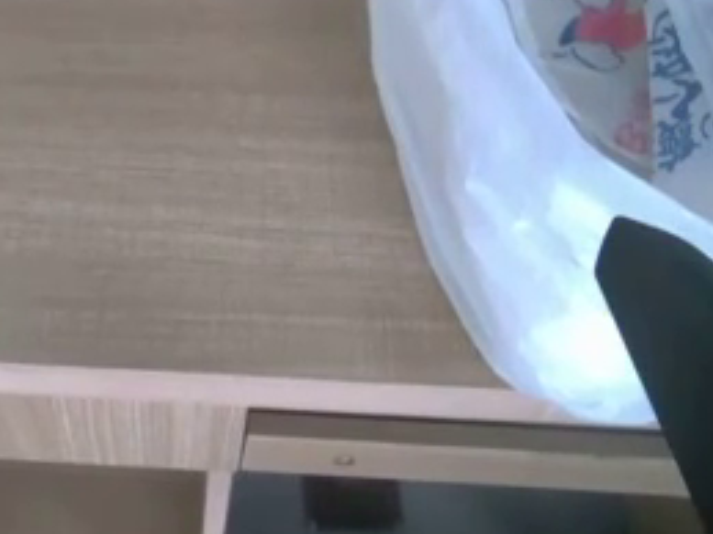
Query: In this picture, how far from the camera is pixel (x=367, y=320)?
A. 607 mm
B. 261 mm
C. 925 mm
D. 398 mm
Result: D.
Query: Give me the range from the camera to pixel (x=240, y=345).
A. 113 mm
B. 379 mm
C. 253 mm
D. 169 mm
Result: B.
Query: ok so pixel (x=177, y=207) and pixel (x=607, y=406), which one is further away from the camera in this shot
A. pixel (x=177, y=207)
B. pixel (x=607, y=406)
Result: A.
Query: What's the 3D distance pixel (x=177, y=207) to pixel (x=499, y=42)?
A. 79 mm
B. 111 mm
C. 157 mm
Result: C.
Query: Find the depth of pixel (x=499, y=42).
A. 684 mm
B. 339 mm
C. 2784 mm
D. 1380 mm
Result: B.
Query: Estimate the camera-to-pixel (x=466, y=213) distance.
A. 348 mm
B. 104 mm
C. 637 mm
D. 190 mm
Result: A.
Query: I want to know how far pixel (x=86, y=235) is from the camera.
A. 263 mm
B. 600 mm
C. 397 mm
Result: C.
